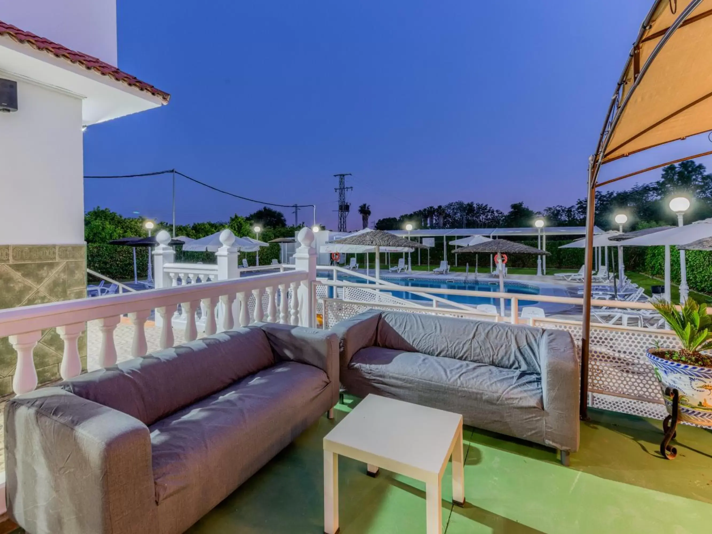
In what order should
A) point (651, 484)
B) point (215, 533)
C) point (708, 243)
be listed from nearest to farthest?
point (215, 533)
point (651, 484)
point (708, 243)

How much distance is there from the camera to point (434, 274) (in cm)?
1577

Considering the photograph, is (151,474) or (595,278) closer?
(151,474)

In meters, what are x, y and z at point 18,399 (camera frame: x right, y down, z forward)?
(-1.48, 0.58, 1.52)

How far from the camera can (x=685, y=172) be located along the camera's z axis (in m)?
17.3

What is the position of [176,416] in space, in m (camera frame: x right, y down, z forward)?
(-0.98, 0.82, 1.93)

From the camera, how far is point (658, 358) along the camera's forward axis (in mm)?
2511

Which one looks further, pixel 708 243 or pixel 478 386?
pixel 708 243

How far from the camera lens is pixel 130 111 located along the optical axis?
3.78m

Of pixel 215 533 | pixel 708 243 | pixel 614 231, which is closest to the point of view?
pixel 215 533

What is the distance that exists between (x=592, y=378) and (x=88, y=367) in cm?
491

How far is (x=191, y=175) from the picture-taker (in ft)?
106

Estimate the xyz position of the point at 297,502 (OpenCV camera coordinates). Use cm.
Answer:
(-32, 127, 193)

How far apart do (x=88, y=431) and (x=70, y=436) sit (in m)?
0.09

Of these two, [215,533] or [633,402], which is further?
[633,402]

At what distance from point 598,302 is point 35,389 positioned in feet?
13.1

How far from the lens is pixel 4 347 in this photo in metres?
2.98

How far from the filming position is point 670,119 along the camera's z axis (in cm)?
257

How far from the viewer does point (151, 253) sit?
37.7 ft

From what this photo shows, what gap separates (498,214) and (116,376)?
29.3 meters

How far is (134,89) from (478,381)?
3915 mm

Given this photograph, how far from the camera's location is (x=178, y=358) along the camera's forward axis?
217 cm

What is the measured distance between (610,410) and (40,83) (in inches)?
221
